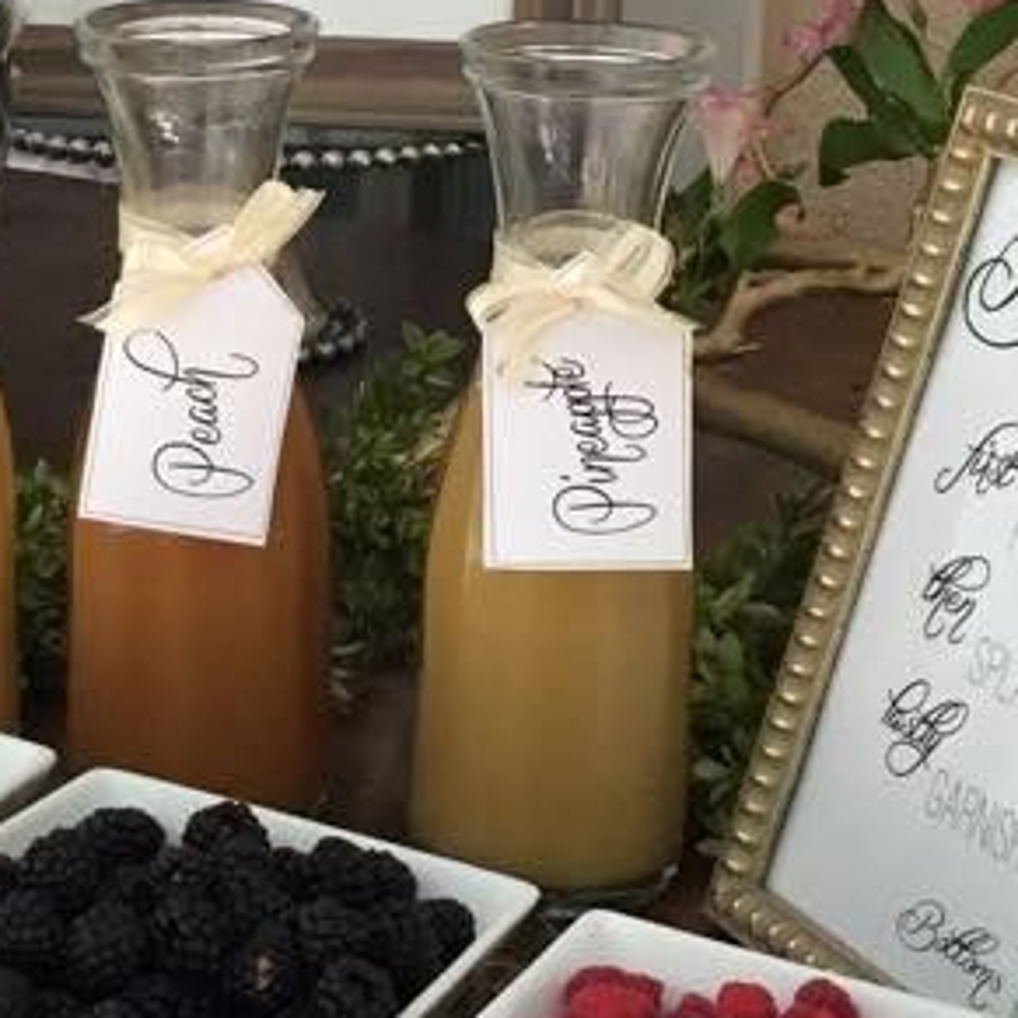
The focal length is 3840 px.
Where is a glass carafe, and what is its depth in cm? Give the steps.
Position in the image: (557, 641)
Opposite edges: (543, 886), (578, 26)
Size in pixels = √((578 - 543)² + (886 - 26)²) = 861 px
True size ≈ 26.0 cm
Distance from the camera = focal length · true size / size in pixels = 3840 · 26.0 / 861 = 116.0 cm
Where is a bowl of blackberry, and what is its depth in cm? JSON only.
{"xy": [162, 991], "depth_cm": 102.8}
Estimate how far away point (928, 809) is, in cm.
109.8
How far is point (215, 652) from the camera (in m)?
1.19
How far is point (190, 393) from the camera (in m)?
1.15
